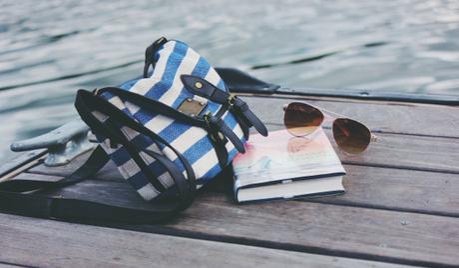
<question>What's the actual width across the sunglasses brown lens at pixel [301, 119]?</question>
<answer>approximately 0.06 m</answer>
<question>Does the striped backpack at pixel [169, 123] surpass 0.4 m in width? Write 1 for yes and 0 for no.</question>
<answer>0</answer>
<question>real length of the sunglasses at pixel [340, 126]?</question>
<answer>approximately 0.16 m</answer>
